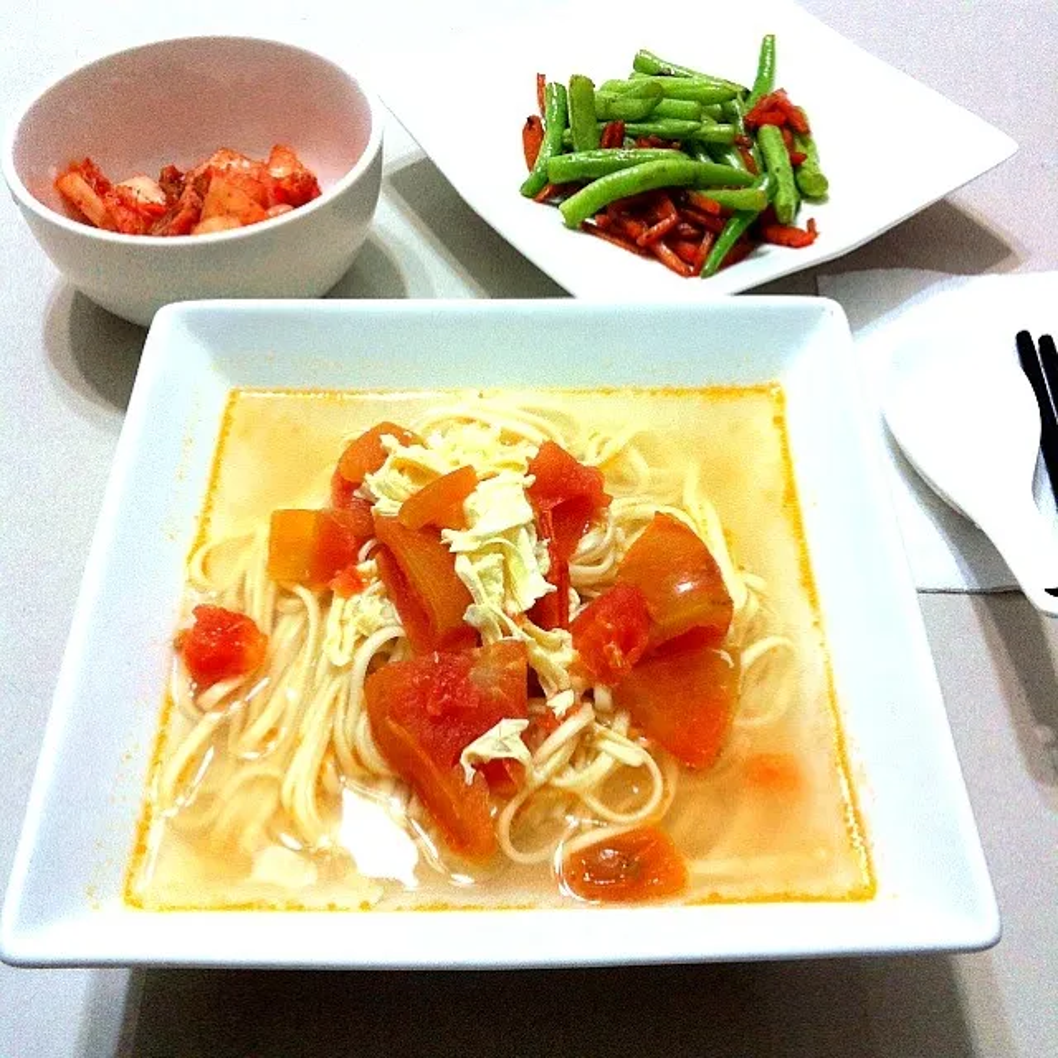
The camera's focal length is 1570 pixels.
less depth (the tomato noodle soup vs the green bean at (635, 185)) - The tomato noodle soup
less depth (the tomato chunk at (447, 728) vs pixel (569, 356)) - The tomato chunk at (447, 728)
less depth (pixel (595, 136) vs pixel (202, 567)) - Pixel (202, 567)
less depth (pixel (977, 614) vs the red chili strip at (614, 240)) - Pixel (977, 614)
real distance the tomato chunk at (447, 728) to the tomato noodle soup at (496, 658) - 2.1 cm
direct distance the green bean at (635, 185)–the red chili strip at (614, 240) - 1.9 cm
